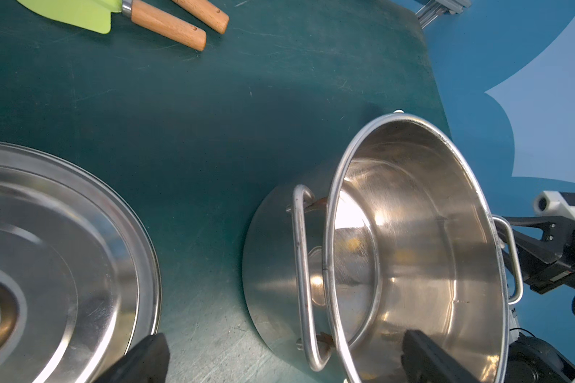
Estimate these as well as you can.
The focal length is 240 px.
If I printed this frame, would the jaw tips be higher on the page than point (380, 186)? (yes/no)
No.

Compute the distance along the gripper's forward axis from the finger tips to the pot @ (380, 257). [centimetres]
That'd be 24.9 centimetres.

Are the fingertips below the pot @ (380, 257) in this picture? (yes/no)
Yes.

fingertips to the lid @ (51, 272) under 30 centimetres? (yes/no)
Yes.

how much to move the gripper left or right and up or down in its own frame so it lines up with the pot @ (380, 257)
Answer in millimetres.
You'd move 156 millimetres right and 189 millimetres down.

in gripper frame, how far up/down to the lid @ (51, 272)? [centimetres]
Go 5.6 centimetres down.

